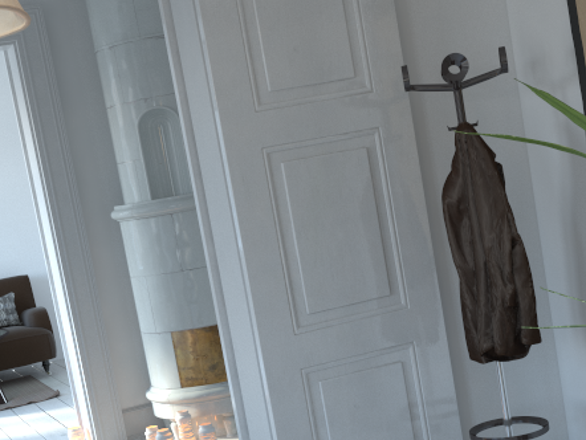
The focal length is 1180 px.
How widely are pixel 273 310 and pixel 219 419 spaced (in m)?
2.78

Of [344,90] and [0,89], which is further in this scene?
[0,89]

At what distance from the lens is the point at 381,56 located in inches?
154

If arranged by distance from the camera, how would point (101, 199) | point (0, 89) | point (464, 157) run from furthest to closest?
point (0, 89) > point (101, 199) > point (464, 157)

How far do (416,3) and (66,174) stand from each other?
3.06 m

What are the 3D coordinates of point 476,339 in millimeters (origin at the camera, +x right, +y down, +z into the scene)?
(575, 377, 3701)

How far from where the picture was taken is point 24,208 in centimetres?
1046

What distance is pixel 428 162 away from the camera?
13.3 feet

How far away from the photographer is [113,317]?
6.71 m

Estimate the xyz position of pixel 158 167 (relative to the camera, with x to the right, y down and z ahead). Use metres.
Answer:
(-0.73, -0.28, 6.38)

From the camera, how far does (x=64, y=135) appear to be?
6568mm

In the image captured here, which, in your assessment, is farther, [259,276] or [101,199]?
[101,199]

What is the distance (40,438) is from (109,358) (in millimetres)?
948

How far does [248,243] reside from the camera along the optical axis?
371 centimetres

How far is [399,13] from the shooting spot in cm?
403

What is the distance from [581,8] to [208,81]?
1.17 metres

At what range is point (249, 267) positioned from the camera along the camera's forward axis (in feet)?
12.2

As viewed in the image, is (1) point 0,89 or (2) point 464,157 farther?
(1) point 0,89

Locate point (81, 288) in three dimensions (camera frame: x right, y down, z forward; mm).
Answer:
(-1195, 384, 6588)

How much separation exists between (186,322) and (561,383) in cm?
253

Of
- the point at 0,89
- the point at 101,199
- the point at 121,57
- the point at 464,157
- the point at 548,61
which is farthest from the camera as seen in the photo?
the point at 0,89

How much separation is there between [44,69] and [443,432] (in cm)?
354

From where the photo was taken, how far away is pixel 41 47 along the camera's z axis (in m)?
6.53
